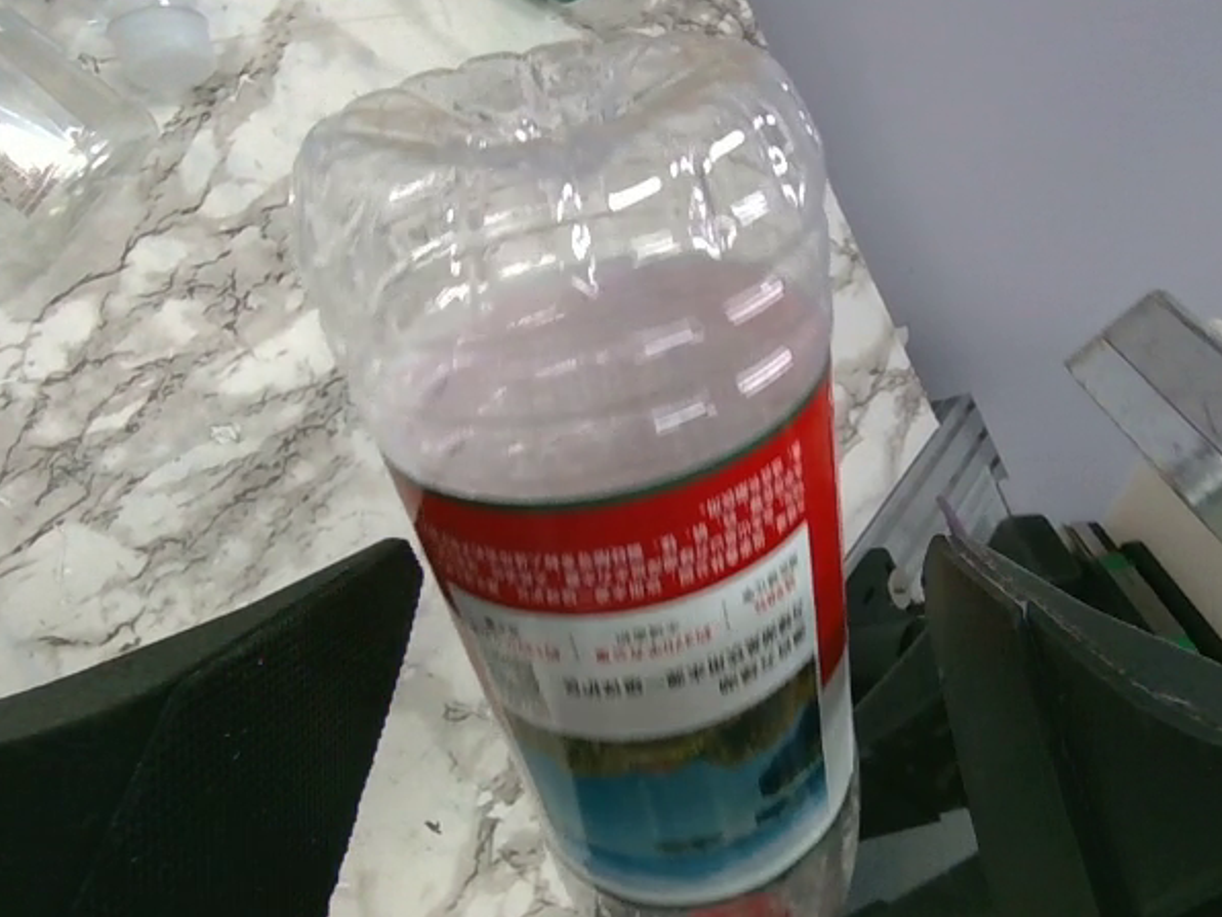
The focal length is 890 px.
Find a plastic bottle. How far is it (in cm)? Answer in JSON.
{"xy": [573, 421], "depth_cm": 9.8}
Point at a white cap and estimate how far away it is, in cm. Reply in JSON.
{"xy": [163, 44], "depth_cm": 31.5}
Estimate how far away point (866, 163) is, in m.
0.72
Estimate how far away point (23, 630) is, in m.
0.29
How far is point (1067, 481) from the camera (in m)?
0.78
